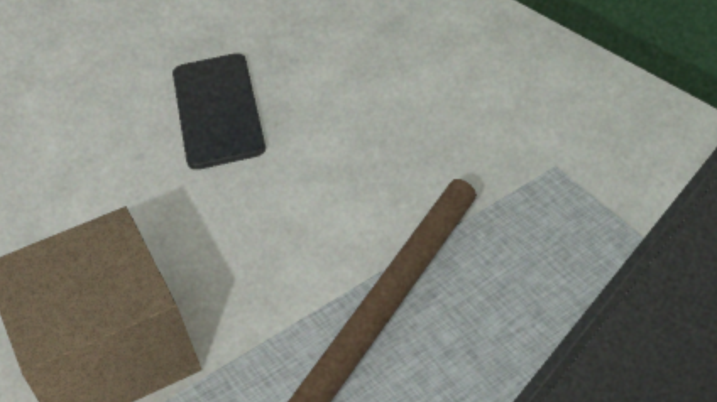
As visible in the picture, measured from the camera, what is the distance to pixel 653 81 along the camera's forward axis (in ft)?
3.36

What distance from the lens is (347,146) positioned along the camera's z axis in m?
1.01

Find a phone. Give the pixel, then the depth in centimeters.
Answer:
(217, 112), 105.3 centimeters

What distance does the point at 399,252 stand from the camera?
2.906 feet

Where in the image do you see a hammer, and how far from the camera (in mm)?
(317,392), 804 mm

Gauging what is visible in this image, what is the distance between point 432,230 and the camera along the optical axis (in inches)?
35.25

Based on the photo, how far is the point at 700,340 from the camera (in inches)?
26.84

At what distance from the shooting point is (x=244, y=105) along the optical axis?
3.461 feet

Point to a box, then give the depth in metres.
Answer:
[90, 320], 0.807 metres
